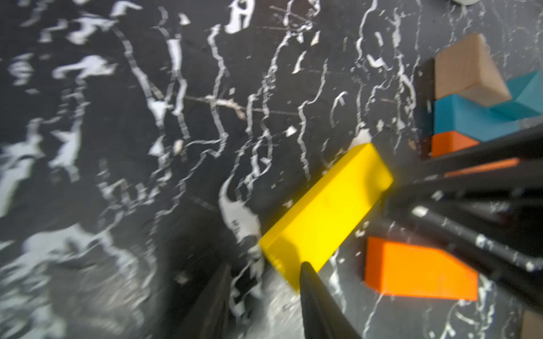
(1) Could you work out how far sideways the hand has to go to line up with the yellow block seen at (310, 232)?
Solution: 2.3cm right.
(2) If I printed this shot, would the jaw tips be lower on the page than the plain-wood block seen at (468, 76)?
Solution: Yes.
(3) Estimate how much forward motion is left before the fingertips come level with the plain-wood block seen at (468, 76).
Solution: 9.4cm.
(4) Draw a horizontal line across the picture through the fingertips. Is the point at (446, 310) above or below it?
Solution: Below.
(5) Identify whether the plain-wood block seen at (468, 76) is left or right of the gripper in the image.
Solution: Right.
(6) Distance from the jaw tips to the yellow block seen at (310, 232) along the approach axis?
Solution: 1.0cm.
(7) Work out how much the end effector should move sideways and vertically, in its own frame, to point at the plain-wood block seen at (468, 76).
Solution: 15.4cm right and 7.9cm up.
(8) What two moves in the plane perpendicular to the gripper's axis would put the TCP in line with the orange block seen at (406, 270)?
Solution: 8.8cm right and 2.0cm down.
